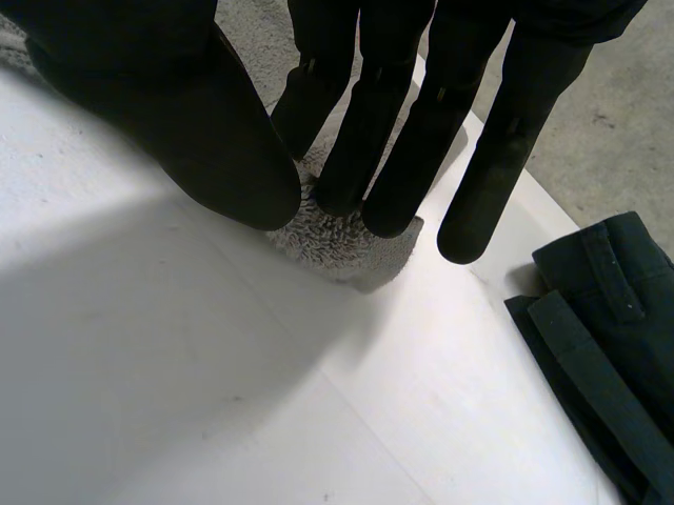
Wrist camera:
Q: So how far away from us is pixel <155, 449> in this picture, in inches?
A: 4.1
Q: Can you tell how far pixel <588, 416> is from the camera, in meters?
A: 0.228
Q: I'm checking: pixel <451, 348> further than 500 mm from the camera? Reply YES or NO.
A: NO
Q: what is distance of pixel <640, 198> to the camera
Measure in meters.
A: 0.548
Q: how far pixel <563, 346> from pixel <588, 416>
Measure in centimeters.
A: 3.9
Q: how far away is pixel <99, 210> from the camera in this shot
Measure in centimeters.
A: 13.4
